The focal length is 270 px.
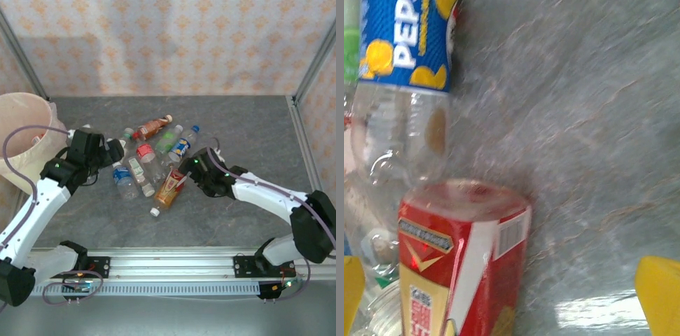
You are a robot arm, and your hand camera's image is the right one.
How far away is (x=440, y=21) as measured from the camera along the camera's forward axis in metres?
0.157

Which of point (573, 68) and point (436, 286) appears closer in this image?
point (436, 286)

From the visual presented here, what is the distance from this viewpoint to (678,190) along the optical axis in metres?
0.137

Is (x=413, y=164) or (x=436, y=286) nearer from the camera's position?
(x=436, y=286)

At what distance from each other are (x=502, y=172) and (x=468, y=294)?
0.264ft

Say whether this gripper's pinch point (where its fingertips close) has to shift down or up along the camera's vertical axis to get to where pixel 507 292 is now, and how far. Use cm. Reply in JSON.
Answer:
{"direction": "down", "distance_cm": 3.7}

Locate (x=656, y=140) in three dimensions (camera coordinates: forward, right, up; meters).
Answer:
(0.140, 0.072, 0.014)

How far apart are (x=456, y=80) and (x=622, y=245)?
15.3 cm

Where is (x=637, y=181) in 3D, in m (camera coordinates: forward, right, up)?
(0.146, 0.065, -0.007)

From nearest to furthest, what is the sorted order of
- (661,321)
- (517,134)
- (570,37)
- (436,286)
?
(661,321) < (436,286) < (570,37) < (517,134)

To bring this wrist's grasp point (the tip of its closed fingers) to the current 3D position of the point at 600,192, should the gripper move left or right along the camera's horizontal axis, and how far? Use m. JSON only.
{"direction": "right", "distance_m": 0.054}

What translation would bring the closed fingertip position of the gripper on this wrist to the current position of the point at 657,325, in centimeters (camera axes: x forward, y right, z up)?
(-0.8, 4.9, -1.3)

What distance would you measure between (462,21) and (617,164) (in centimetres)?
14.2

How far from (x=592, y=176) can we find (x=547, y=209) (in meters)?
0.035

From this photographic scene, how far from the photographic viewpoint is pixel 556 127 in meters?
0.164

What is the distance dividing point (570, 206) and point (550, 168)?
2.6 cm

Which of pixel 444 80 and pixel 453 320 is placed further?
pixel 444 80

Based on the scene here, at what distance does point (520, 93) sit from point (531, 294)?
13.3 cm

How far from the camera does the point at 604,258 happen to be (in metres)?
0.158

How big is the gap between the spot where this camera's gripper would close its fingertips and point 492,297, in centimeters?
6.0

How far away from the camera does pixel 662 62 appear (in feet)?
0.443

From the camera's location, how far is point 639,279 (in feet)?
0.309

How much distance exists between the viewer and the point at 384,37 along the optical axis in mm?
147

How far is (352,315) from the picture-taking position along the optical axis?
0.086 metres

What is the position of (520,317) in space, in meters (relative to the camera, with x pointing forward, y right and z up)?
(0.190, 0.005, -0.104)

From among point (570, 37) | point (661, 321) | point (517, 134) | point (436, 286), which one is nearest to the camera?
point (661, 321)

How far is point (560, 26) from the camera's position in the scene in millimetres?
157
